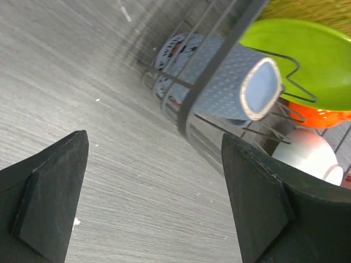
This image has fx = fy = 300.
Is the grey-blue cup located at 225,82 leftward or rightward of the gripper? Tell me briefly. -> Right, judging by the image.
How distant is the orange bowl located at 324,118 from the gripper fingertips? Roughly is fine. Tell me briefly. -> The gap is 33 cm.
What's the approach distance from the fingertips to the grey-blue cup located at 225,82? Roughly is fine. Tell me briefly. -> Approximately 6 cm.
